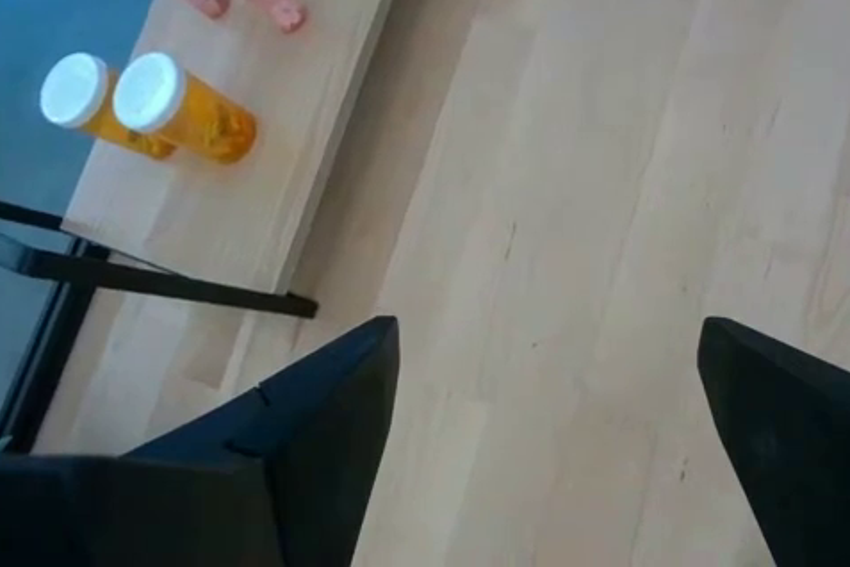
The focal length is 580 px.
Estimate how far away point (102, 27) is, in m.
1.835
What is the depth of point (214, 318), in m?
0.403
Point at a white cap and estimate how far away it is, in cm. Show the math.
Position in the image: (152, 82)
Opposite edges: (126, 126), (172, 58)
Size in pixels = sqrt((172 - 126)^2 + (126 - 58)^2) = 82 px
Real size: about 4.4 cm
Distance = focal length * real size / size in pixels = 580 * 4.4 / 82 = 31.1 cm
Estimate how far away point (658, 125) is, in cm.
33.4
